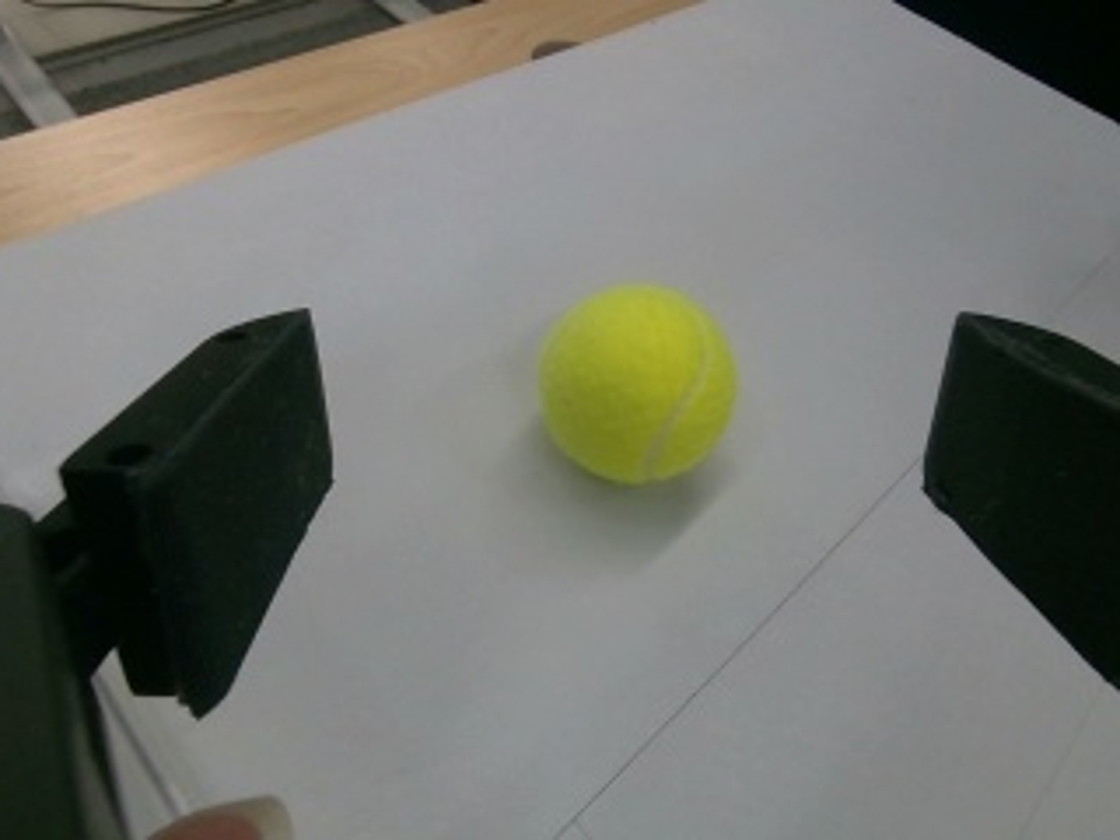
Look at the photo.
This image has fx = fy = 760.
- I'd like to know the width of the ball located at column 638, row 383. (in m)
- ~0.063 m
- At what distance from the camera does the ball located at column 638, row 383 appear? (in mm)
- ~227 mm
